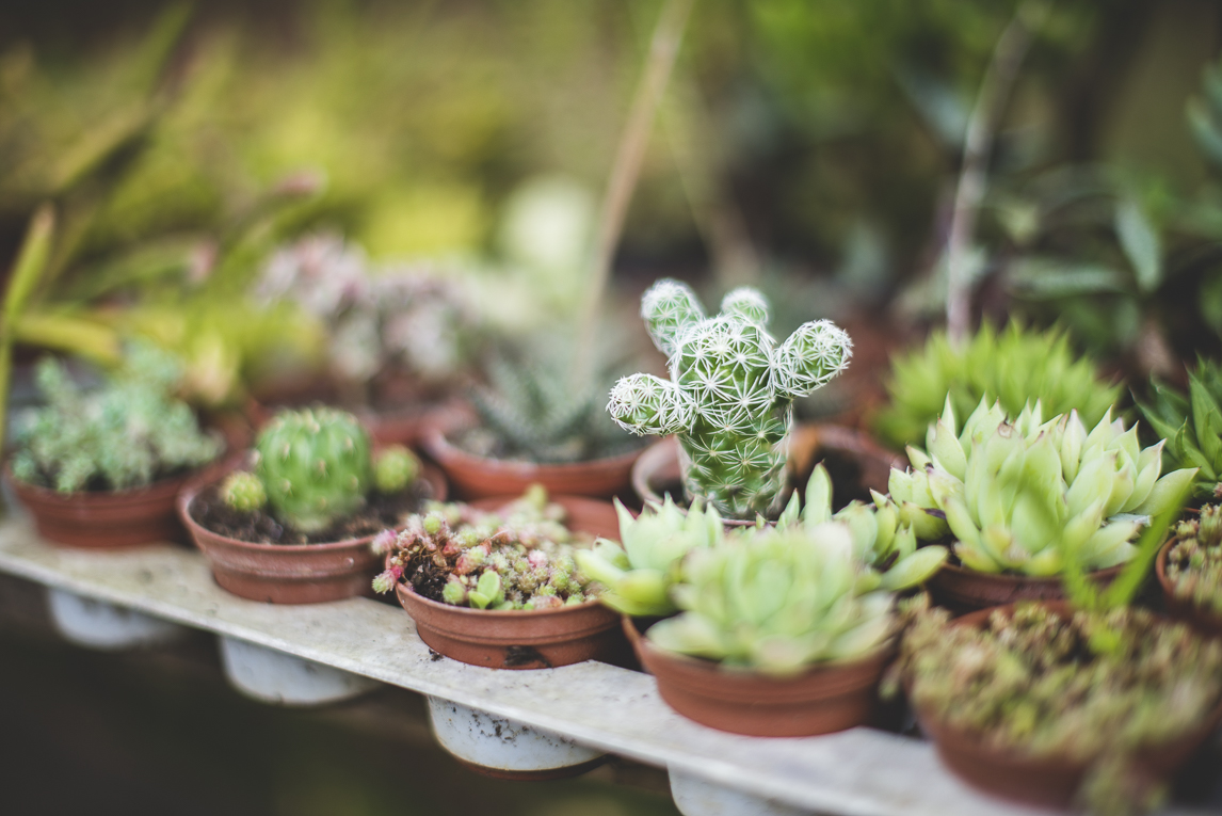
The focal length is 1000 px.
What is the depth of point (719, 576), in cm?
25.2
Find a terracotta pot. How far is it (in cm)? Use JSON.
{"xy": [801, 464], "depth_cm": 37.8}
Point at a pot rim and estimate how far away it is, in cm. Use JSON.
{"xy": [756, 673], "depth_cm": 24.9}
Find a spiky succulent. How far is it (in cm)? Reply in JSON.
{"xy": [1036, 488], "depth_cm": 26.9}
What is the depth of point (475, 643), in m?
0.30
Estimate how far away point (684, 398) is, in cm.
29.3
